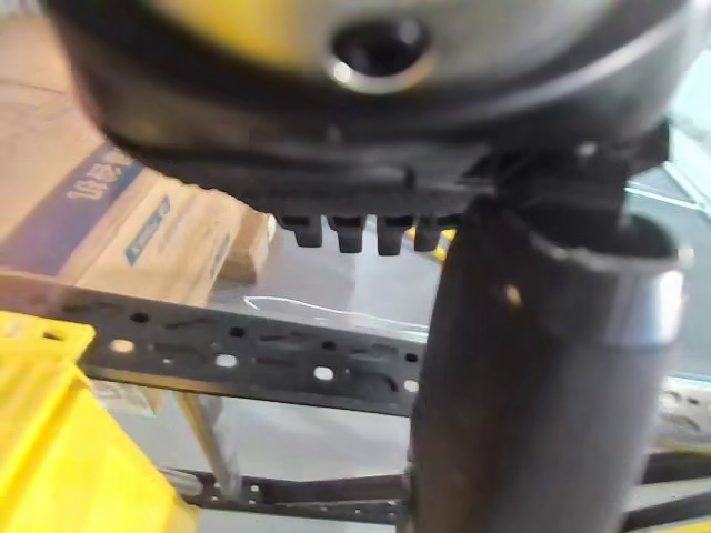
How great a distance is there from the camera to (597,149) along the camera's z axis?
50 mm

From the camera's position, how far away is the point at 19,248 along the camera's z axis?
33.0cm

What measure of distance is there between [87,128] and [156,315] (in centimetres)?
43.2

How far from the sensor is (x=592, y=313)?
41 mm

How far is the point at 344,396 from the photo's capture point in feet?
0.661

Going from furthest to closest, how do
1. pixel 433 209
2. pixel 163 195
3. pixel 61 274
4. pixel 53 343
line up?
1. pixel 163 195
2. pixel 61 274
3. pixel 53 343
4. pixel 433 209

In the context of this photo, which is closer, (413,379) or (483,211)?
(483,211)

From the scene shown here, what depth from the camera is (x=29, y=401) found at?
155mm

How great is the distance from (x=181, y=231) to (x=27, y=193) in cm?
19.9

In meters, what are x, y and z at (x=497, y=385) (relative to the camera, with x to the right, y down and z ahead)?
(0.019, 0.015, 0.049)

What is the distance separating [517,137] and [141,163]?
60 mm

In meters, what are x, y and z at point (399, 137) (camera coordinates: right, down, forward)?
(0.004, -0.021, 0.047)

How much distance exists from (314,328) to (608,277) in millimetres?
197

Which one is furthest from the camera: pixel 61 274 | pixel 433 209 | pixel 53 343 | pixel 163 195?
pixel 163 195

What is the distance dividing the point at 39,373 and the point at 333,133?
20.9 centimetres

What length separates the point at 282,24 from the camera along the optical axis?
0.040 m

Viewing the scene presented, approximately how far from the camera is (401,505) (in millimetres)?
87

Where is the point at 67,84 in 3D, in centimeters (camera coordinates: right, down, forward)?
(-47.4, -31.5, 50.8)

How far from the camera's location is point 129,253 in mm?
404

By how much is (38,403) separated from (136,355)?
0.147ft

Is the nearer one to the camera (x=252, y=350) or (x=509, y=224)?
(x=509, y=224)

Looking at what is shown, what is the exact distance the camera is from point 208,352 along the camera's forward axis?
20.0 centimetres

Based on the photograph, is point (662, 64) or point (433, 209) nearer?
point (662, 64)
